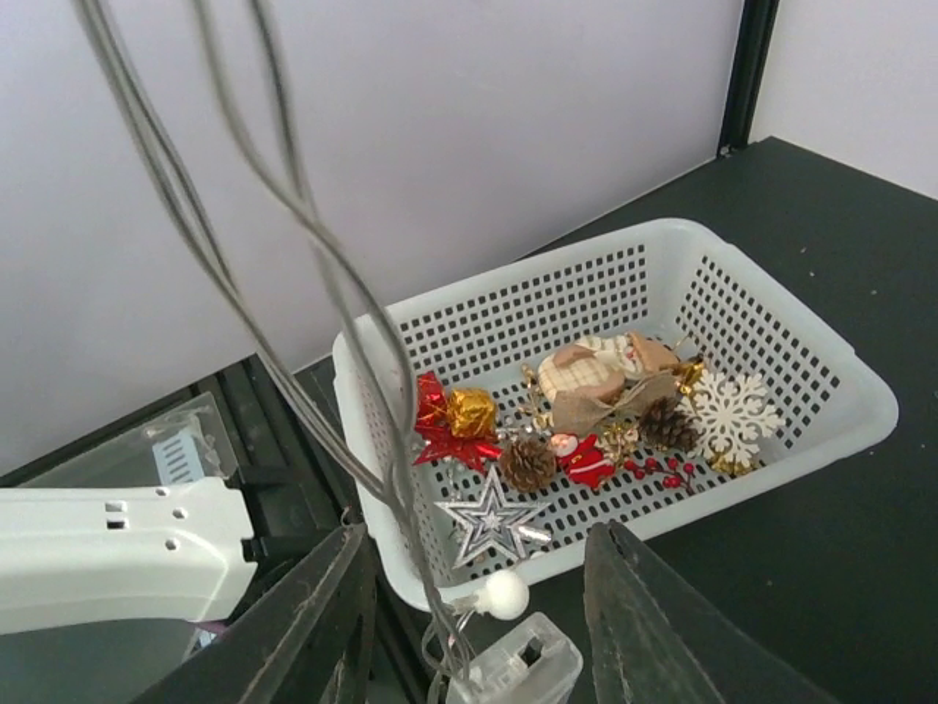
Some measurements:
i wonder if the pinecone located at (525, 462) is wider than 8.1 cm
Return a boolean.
false

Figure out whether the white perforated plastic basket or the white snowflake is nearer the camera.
white snowflake

